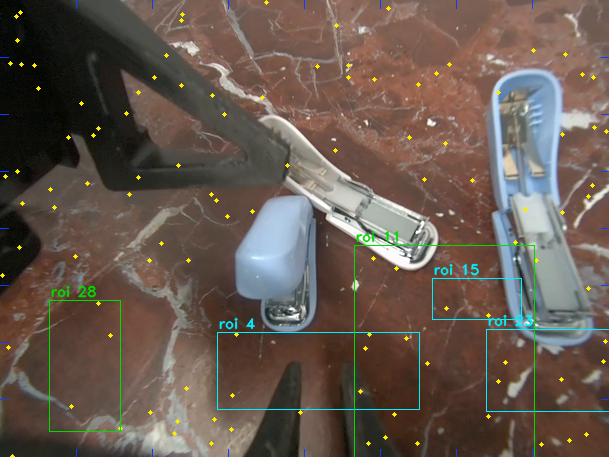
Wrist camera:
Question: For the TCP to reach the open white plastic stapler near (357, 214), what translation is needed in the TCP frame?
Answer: Right 2.3 centimeters / up 3.0 centimeters / forward 6.3 centimeters

